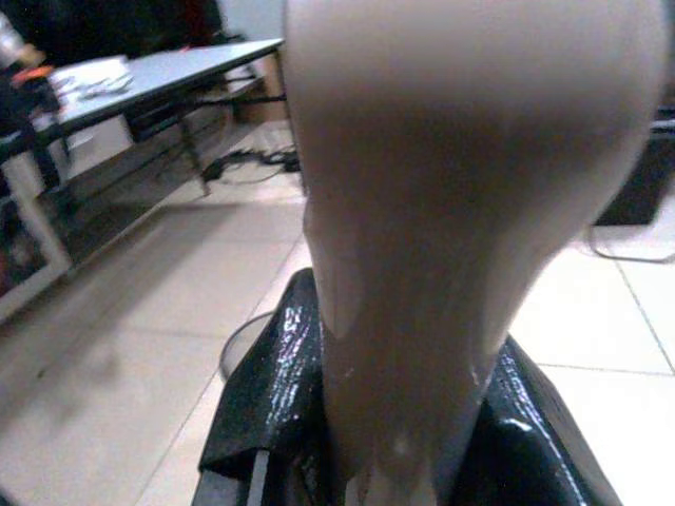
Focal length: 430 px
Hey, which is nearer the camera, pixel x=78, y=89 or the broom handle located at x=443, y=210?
That would be the broom handle located at x=443, y=210.
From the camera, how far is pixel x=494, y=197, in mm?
Maybe 49 millimeters.
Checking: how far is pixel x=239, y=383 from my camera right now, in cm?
I'd say 6.1 centimeters.
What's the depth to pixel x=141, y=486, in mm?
806 millimeters.
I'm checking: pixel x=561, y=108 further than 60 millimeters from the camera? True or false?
False
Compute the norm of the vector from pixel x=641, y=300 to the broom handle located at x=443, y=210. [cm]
Looks like 120.5 centimeters.
